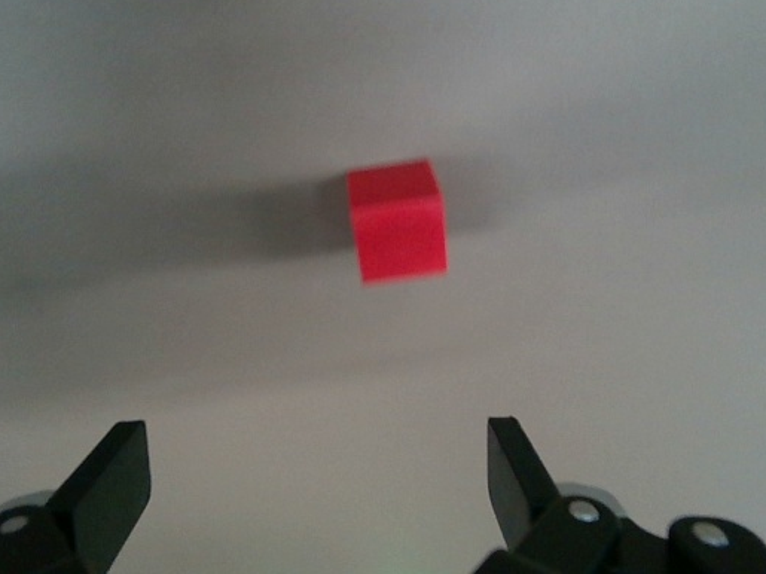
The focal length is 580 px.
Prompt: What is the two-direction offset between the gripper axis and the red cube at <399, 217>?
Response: 2.7 centimeters to the right, 5.3 centimeters up

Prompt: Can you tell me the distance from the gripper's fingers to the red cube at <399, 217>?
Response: ~8.7 centimeters

